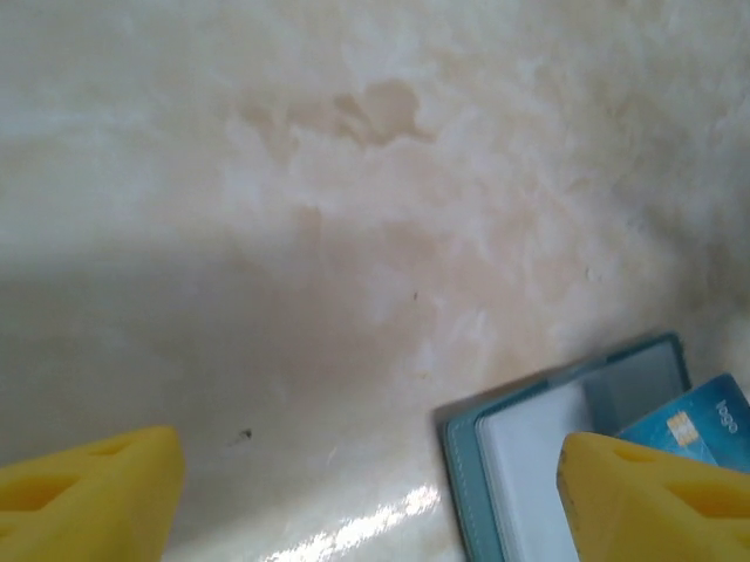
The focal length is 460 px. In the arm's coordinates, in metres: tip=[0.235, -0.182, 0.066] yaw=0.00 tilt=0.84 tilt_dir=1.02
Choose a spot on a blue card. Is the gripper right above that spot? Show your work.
Blue card: at (697, 422)
Going straight down, the gripper lands at: (280, 434)
Offset right in the image ≈ 0.146 m
Offset up in the image ≈ 0.002 m
Image right, in the arm's axes = (cos(yaw), sin(yaw)) = (cos(0.00), sin(0.00)) = (1.000, 0.000)
Image up, in the arm's axes = (-sin(yaw), cos(yaw)) = (0.000, 1.000)
Move = offset right · image right + offset up · image up = 0.146 · (1.000, 0.000) + 0.002 · (0.000, 1.000) = (0.146, 0.002) m
Target = tip + move = (0.235, -0.182) + (0.146, 0.002) = (0.381, -0.180) m
Length of the move = √(0.146² + 0.002²) = 0.146 m
Lined up (within 0.02 m)? 0.146 ≥ 0.02, so no
